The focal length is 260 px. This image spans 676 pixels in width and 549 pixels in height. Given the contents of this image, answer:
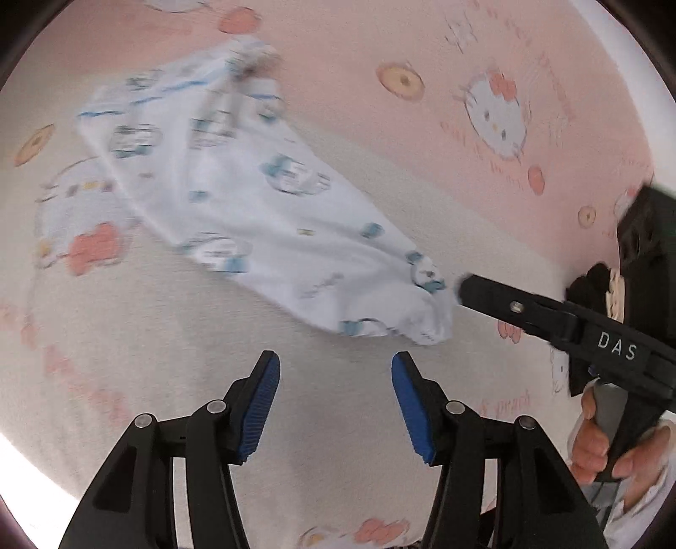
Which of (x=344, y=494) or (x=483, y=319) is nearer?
(x=344, y=494)

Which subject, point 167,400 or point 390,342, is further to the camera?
point 390,342

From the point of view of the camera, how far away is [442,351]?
0.788ft

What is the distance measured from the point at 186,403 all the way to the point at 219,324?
0.067 metres

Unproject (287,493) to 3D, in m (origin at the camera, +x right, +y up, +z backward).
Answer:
(-0.040, -0.171, -0.161)

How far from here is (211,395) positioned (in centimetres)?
16.3

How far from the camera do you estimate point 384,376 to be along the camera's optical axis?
215 millimetres

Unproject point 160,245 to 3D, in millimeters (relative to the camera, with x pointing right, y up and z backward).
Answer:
(-139, 32, -171)

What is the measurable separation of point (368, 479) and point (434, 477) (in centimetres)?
8.2

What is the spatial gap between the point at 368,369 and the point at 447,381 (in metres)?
0.093

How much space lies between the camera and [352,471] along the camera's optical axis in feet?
0.608

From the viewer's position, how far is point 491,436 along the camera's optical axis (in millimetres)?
64

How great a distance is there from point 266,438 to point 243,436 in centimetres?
12.4

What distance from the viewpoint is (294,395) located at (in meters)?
0.185

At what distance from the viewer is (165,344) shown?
15.8 cm

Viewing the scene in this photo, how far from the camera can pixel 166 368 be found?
154mm
